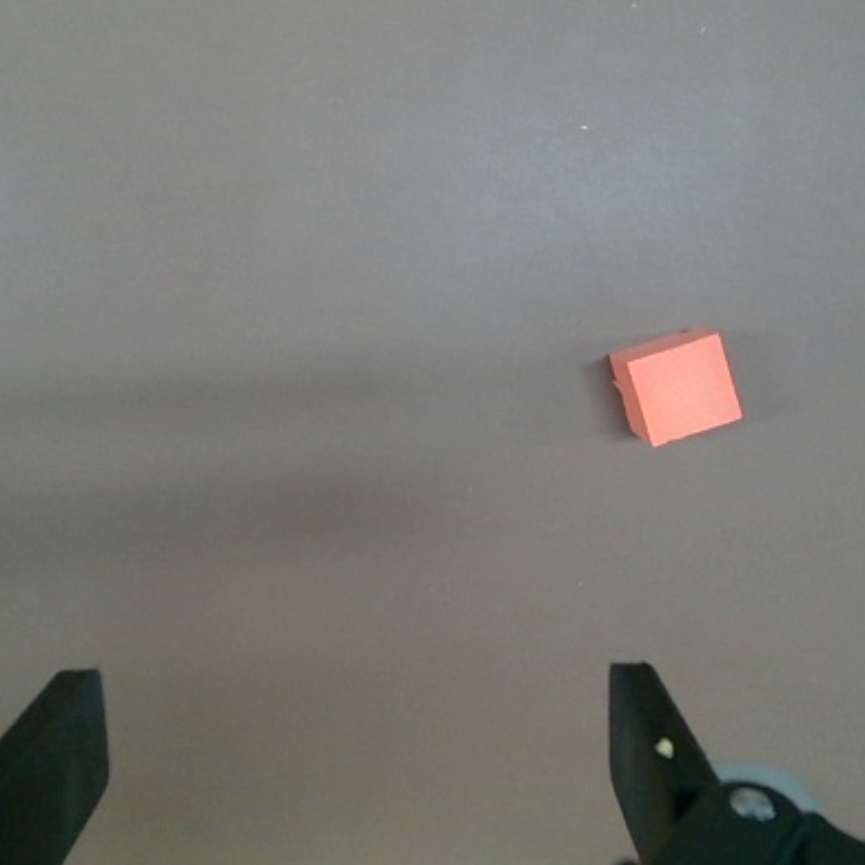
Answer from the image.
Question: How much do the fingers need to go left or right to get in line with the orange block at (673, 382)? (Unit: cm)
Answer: right: 18.1

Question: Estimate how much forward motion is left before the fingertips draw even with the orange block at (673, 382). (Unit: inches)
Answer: 15.4

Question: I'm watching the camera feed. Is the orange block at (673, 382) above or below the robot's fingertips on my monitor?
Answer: above

